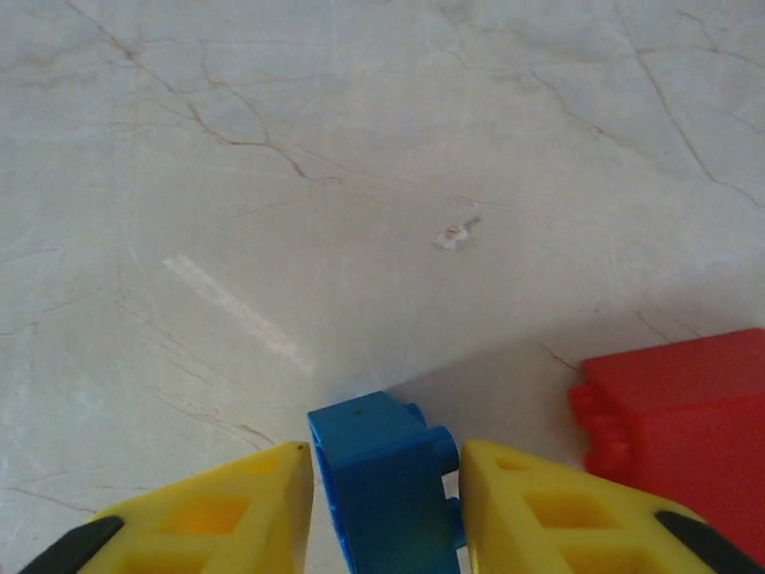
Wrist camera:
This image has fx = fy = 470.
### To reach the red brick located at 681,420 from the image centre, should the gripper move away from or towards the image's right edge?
towards

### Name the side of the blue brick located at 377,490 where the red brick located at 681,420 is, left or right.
right

